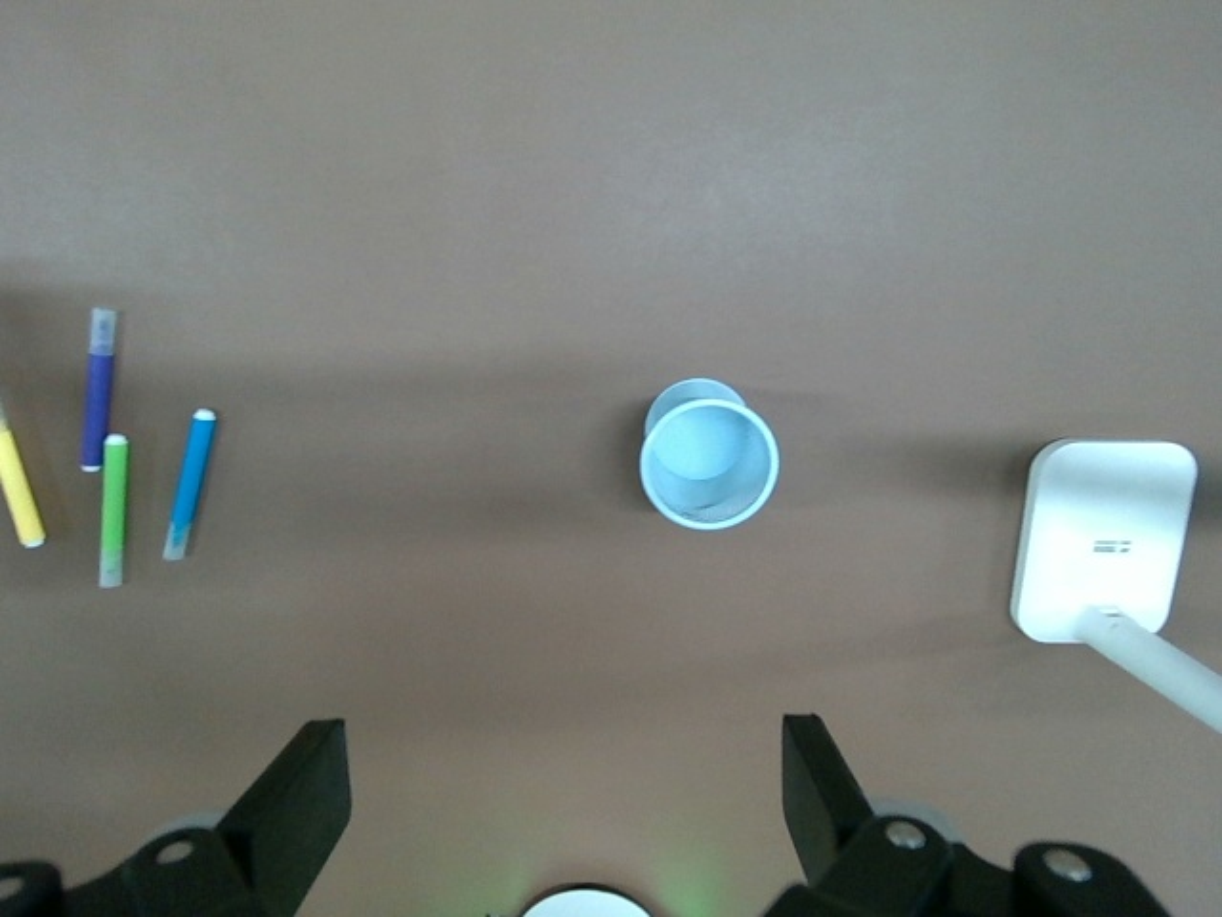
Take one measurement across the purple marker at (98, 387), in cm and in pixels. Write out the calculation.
True size ~ 13.2 cm
Edge pixels: (92, 471), (105, 307)
Size in the image = sqrt((105 - 92)**2 + (471 - 307)**2) = 165 px
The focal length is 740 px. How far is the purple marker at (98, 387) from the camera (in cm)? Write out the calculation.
Distance = focal length * true size / size in the image = 740 * 13.2 / 165 = 59.2 cm
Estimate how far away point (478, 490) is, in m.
0.597
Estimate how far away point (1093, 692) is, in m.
0.625
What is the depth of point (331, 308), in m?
0.564
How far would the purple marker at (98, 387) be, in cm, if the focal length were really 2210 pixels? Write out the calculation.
Distance = focal length * true size / size in the image = 2210 * 13.2 / 165 = 176.8 cm
